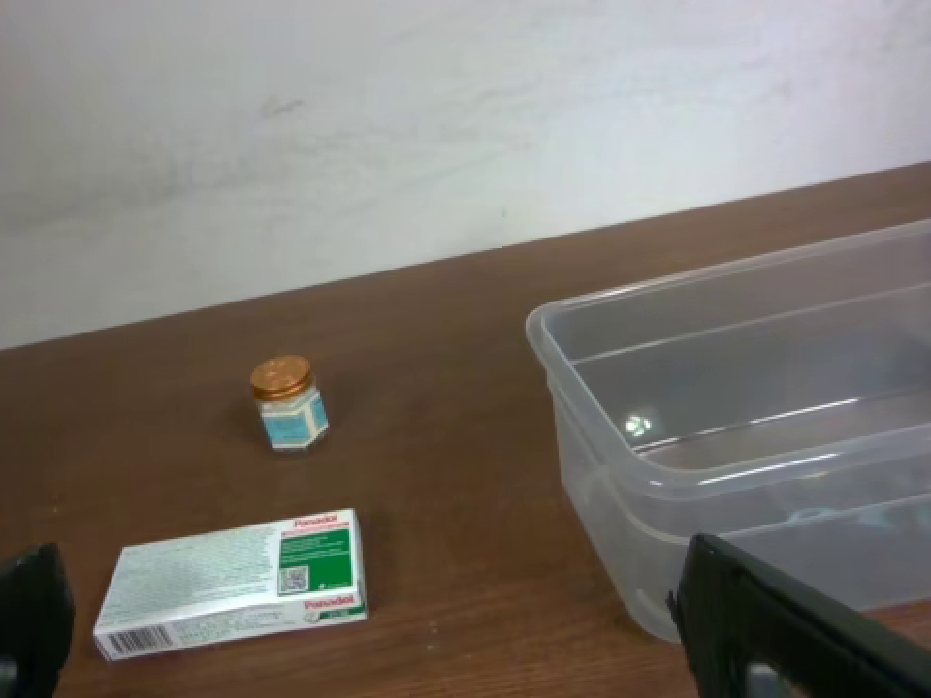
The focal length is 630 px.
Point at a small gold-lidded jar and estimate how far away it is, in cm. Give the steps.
Pixel: (286, 388)
Edge pixels: (276, 357), (303, 448)
Size in pixels = sqrt((303 - 276)^2 + (448 - 357)^2) = 95 px
Physical size ≈ 6.1 cm
Depth = focal length * physical size / size in pixels = 630 * 6.1 / 95 = 40.5 cm
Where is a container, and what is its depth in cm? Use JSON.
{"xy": [772, 380], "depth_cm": 32.1}
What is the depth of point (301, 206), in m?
0.603
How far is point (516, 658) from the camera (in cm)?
26.2
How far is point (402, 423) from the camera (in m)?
0.413
